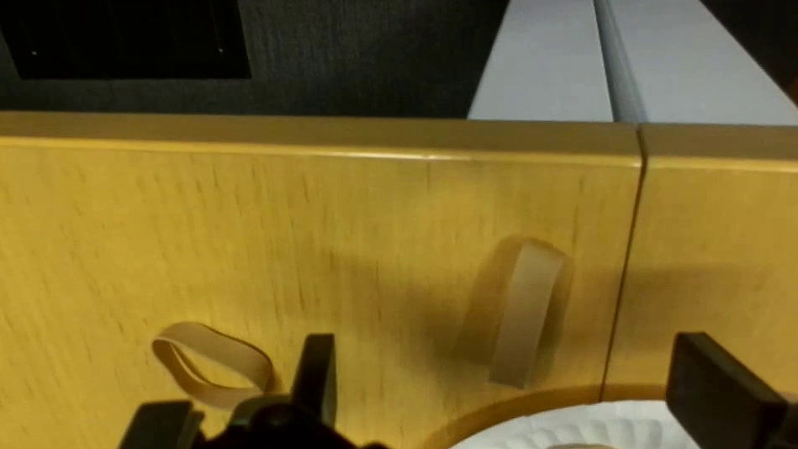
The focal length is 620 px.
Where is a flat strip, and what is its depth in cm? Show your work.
Location: (528, 316)
Opposite edges: (504, 308), (544, 321)
Apparent size = √((544 − 504)² + (321 − 308)²) = 42 px
True size ≈ 1.3 cm
Distance from the camera = focal length × true size / apparent size = 620 × 1.3 / 42 = 19.2 cm
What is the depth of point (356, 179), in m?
0.20
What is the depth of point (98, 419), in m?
0.31
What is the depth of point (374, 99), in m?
1.04
